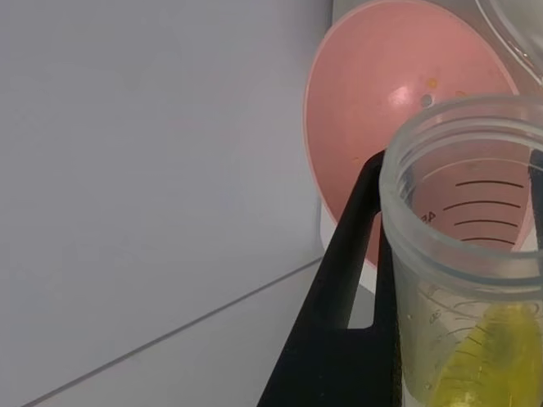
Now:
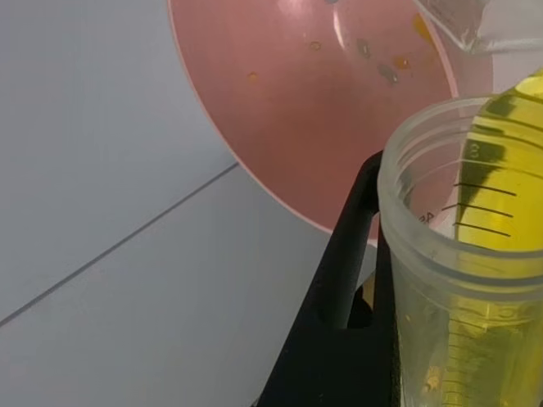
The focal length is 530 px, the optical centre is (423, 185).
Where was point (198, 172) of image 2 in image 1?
[286, 260]
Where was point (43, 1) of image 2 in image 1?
[210, 94]
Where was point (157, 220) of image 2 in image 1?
[245, 299]
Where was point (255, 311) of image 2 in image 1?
out of view
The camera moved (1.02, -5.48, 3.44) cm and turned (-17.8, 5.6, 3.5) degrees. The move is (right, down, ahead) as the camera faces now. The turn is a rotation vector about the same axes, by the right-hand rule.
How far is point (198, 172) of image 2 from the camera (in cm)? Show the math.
Match in image 1: (286, 260)
Lens distortion: small
Corrected for the turn = (286, 260) rotated by (17.8, -5.6, -3.5) degrees = (228, 104)
Parallax in y = 104 - 172 = -68 px
Pixels from centre = 104 - 185 = -81 px
Depth = (focal length × move down - pixels from centre × move ahead) / parallax = (530 × (-5.48) - (-81) × 3.44) / (-68) = (-2904.4 - (-278.64)) / (-68) = -2625.76 / (-68) = 38.6 cm
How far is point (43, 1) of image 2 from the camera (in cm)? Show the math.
Match in image 1: (210, 94)
Lens distortion: small
Corrected for the turn = (210, 94) rotated by (17.8, -5.6, -3.5) degrees = (107, -83)
Parallax in y = -83 - 1 = -84 px
Pixels from centre = -83 - 185 = -268 px
Depth = (focal length × move down - pixels from centre × move ahead) / parallax = (530 × (-5.48) - (-268) × 3.44) / (-84) = (-2904.4 - (-921.92)) / (-84) = -1982.48 / (-84) = 23.6 cm
